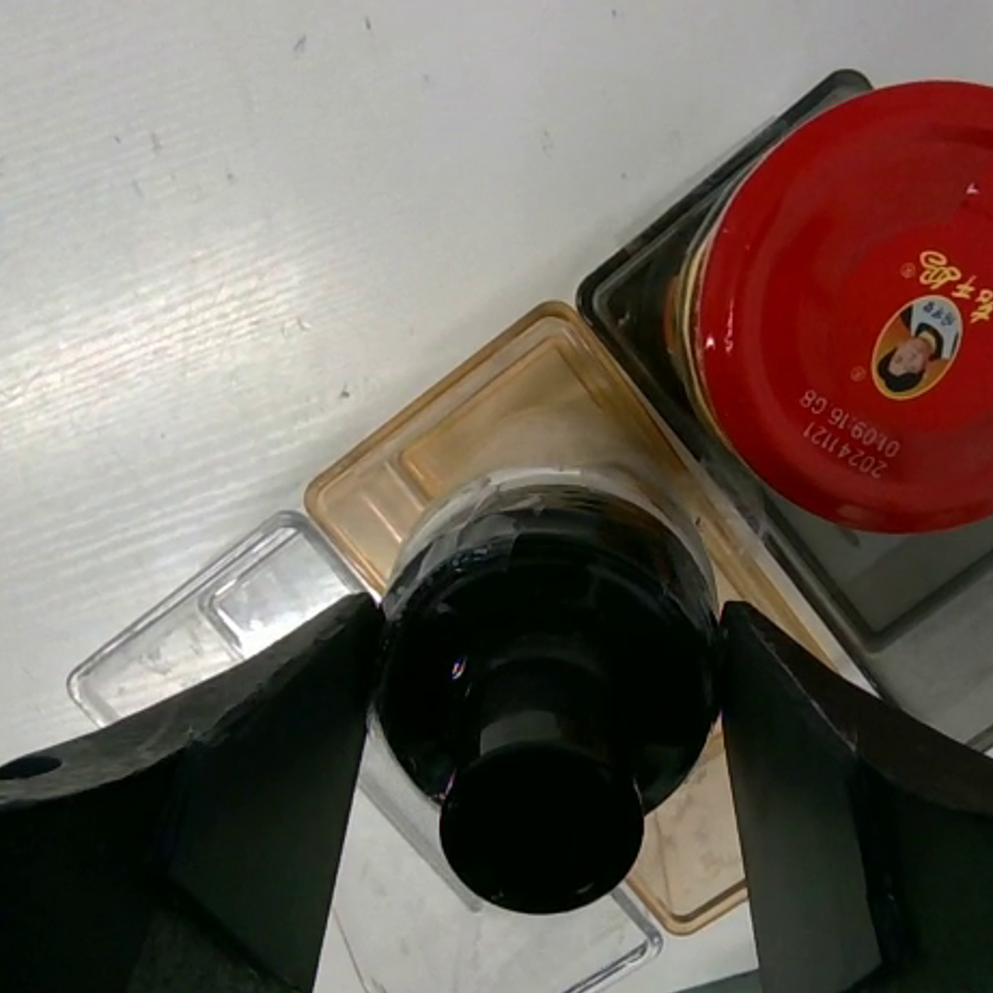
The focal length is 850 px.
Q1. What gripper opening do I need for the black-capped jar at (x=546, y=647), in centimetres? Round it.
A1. 5

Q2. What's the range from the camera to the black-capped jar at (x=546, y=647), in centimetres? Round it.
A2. 12

